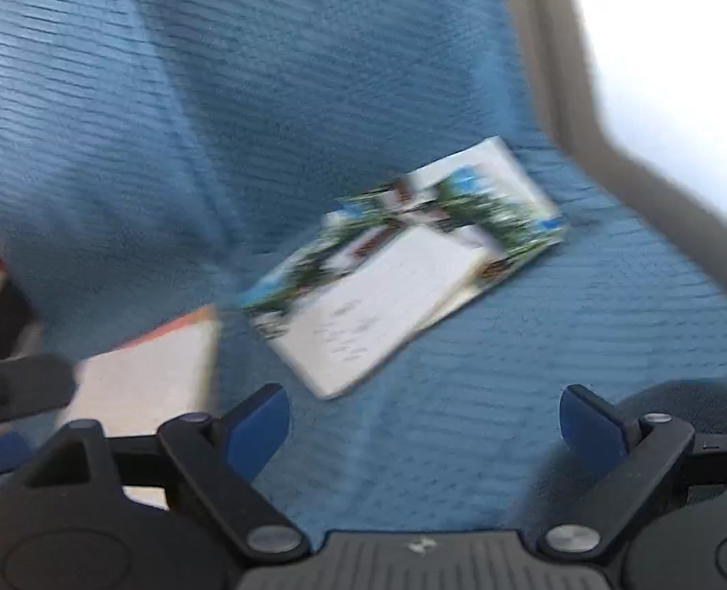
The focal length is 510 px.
1. What depth does the camera see the booklets @ (403, 265) at (inches)? Return JSON.
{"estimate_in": 17.5}
2. need distance the spot at (603, 253) to the booklets @ (403, 265)
In inches, please. Return JSON.
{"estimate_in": 6.8}
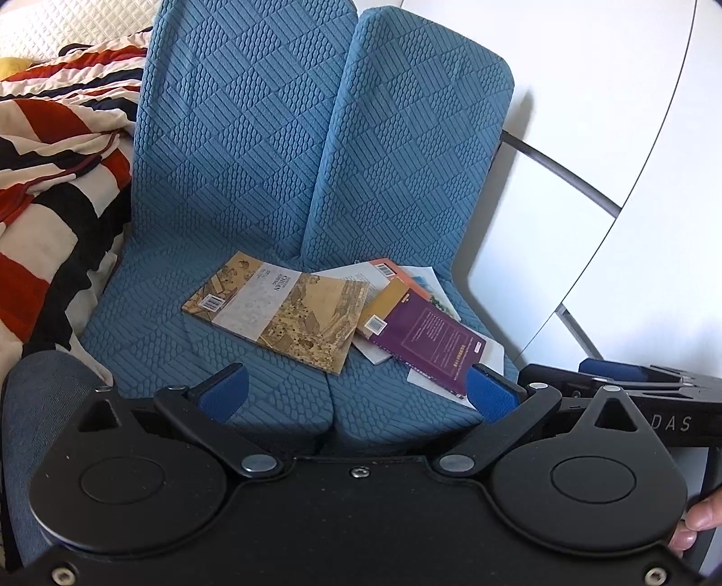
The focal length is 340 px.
3. What depth does the camera see the purple book @ (429, 338) at (inches)? Return JSON.
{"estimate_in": 22.1}
4. need distance the blue quilted seat cushions @ (149, 325) to the spot at (566, 307)
In inches, please. Return JSON.
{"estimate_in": 29.3}
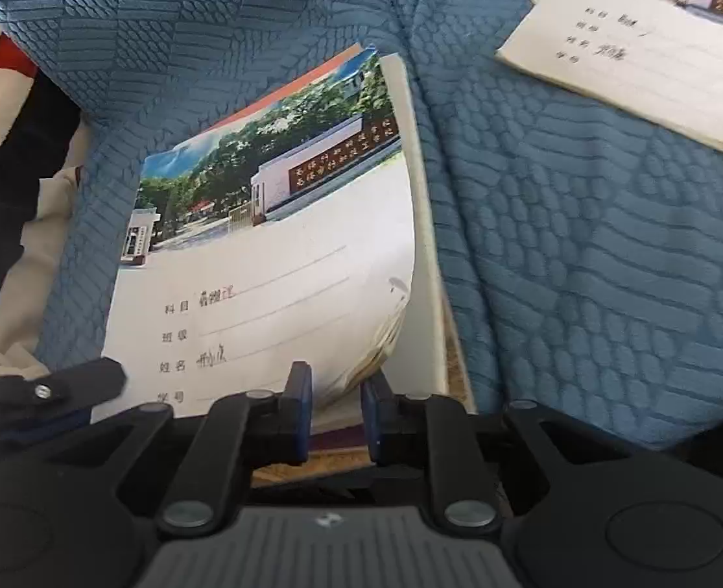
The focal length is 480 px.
5. What depth does the camera see the white photo-covered notebook @ (272, 261) at (inches)? Return JSON.
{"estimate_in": 8.6}
6. need distance the white photo-covered notebook @ (272, 261) to the spot at (717, 81)
In inches, please. Return JSON.
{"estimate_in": 10.4}
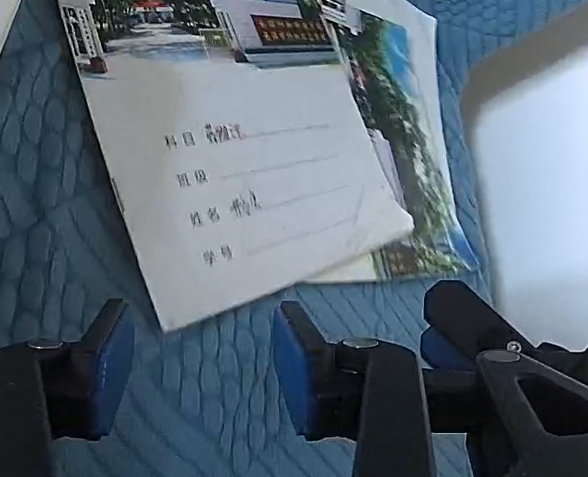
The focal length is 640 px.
7. What depth does the camera see the top photo-cover notebook @ (247, 116) at (inches)? Return JSON.
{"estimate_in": 11.0}
8. need distance the top photo-cover notebook @ (247, 116) to the spot at (534, 380)
In inches, please. Return JSON.
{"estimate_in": 8.2}
